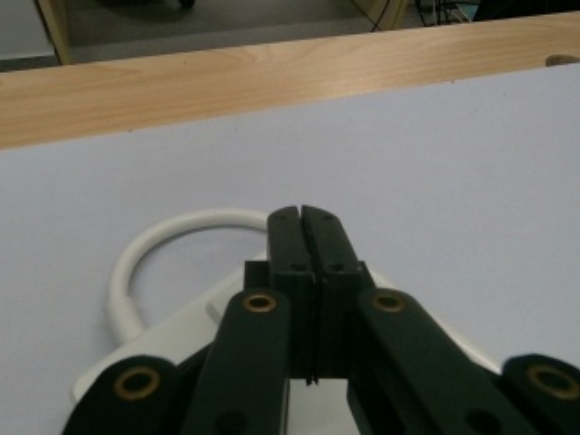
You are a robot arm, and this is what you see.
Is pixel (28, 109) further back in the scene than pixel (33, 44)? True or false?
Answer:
false
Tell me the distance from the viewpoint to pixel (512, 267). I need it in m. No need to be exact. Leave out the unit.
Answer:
0.18
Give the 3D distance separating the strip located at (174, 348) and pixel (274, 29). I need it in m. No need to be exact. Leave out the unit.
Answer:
1.55
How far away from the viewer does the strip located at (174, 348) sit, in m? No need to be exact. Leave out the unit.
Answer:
0.10
